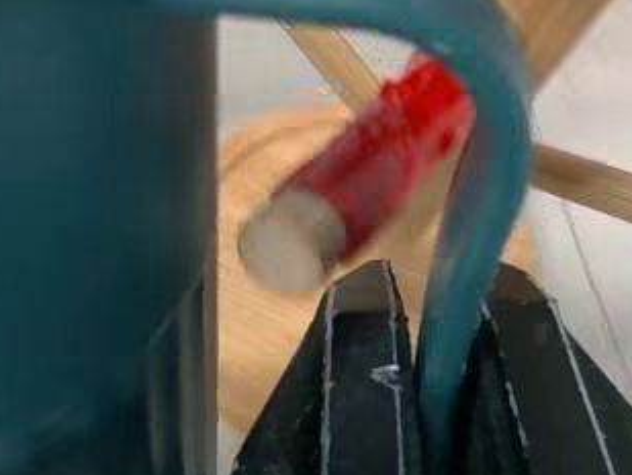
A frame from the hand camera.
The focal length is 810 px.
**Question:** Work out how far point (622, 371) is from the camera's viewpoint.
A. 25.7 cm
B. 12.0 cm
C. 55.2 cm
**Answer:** A

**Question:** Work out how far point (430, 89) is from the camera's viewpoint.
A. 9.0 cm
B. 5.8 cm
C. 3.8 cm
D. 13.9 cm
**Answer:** A

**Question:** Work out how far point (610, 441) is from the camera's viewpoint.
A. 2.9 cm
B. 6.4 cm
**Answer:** B

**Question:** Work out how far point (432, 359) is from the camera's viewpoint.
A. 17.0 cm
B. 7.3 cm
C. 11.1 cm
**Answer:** B

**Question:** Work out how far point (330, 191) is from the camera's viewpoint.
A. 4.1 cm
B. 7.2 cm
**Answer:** B

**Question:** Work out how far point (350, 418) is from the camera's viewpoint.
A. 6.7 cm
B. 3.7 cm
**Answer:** A

